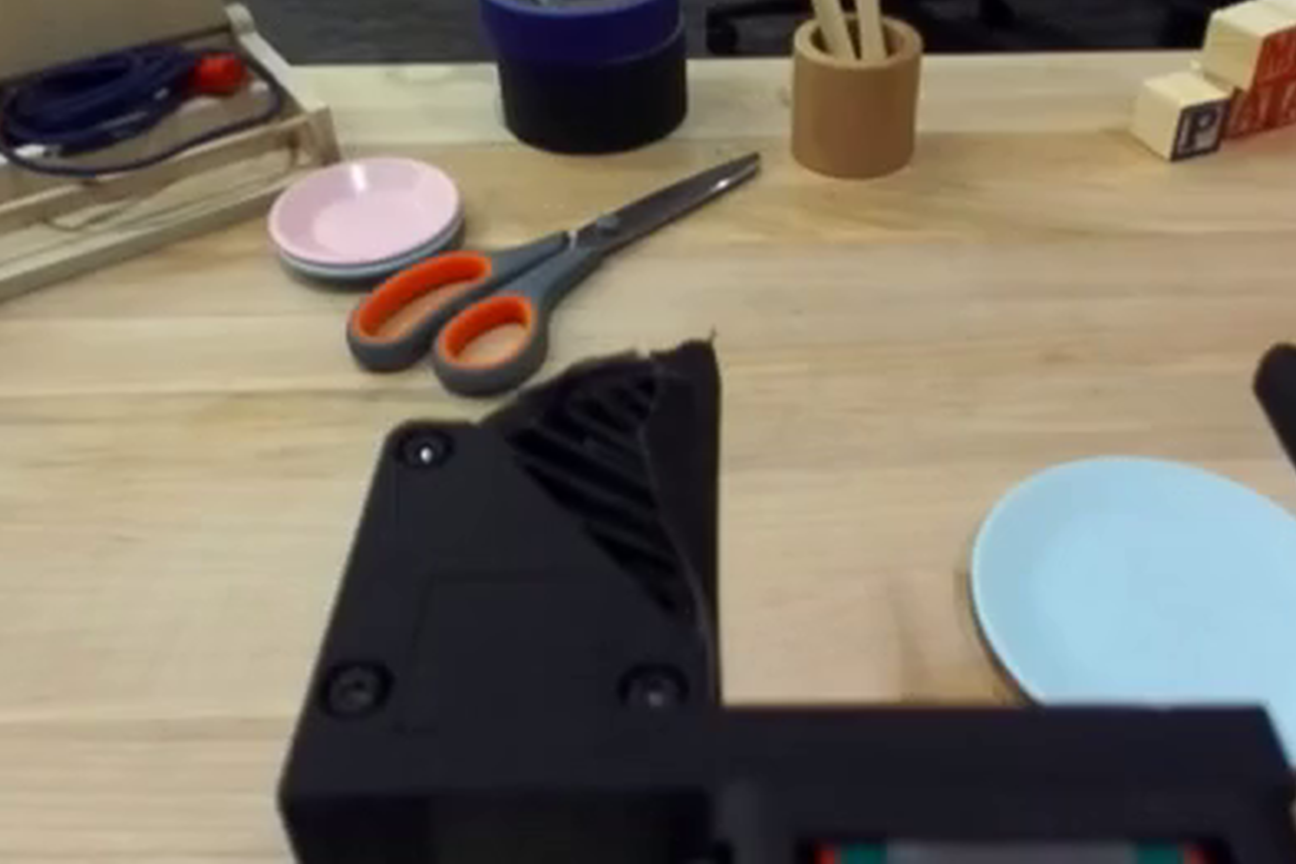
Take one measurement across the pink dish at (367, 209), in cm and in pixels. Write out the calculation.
True size ≈ 7.8 cm
Edge pixels: (272, 211), (456, 211)
Apparent size = 456 - 272 = 184 px
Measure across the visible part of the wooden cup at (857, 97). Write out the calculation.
True size ≈ 5.5 cm
Edge pixels: (793, 97), (915, 97)
Apparent size = 915 - 793 = 122 px
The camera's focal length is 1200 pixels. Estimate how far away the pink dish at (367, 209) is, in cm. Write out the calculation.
Distance = focal length * true size / apparent size = 1200 * 7.8 / 184 = 50.9 cm
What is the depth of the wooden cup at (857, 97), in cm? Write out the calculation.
Distance = focal length * true size / apparent size = 1200 * 5.5 / 122 = 54.1 cm
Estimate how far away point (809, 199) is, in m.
0.546
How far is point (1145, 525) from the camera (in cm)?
38.4
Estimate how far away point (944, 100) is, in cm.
62.1
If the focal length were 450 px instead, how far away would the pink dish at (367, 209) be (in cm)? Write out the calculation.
Distance = focal length * true size / apparent size = 450 * 7.8 / 184 = 19.1 cm
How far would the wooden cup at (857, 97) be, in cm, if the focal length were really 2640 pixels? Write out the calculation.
Distance = focal length * true size / apparent size = 2640 * 5.5 / 122 = 119.0 cm
